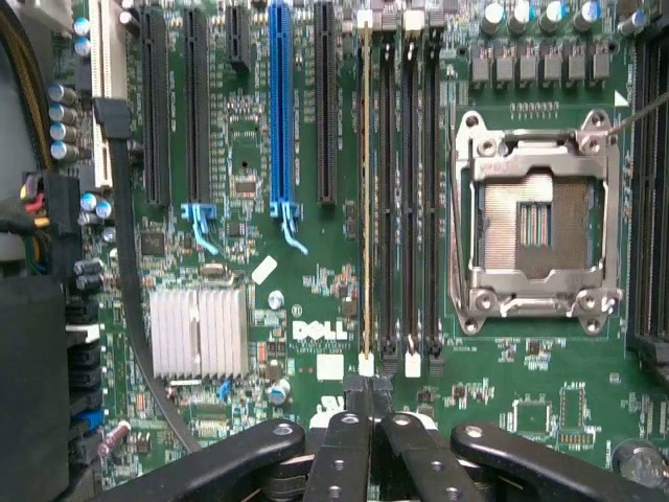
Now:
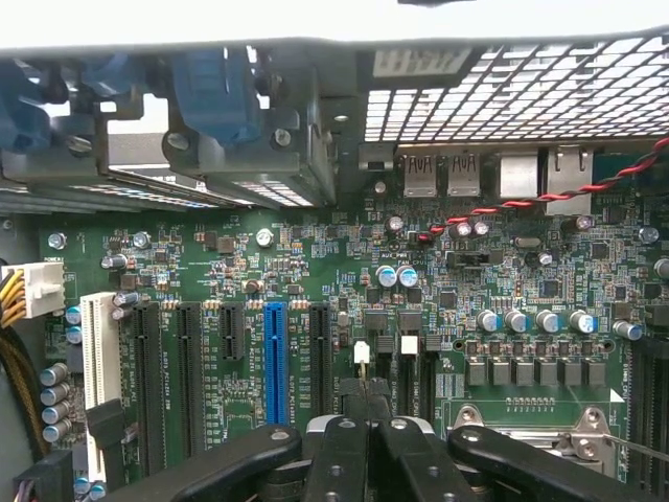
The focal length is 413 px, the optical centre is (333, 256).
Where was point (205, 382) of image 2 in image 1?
[210, 100]
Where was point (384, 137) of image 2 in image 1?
out of view
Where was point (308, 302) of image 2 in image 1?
[313, 14]
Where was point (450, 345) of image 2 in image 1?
[453, 52]
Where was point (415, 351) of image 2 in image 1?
[419, 28]
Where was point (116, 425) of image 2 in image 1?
[122, 121]
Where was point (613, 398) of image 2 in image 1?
[617, 102]
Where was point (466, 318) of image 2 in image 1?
[469, 24]
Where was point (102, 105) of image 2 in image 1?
out of view
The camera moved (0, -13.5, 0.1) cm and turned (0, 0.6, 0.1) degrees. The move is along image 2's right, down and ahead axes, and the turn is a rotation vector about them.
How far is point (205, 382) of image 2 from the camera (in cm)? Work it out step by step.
Same point in image 1: (210, 100)
Lens distortion: small
Without the rotation = (210, 100) rotated by (0, -0.6, -0.1) degrees = (205, 100)
Shift in y = 100 − 382 = -282 px
Pixels from centre = 100 − 256 = -156 px
Depth = (focal length × move down − pixels from centre × move ahead) ÷ shift = (413 × (-13.5) − (-156) × 0.1) ÷ (-282) = (-5575.5 − (-15.6)) ÷ (-282) = -5559.9 ÷ (-282) = 19.7 cm
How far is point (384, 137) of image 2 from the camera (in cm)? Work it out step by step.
Same point in image 1: out of view, so can't triangulate
Depth by eye ≈ 14.4 cm
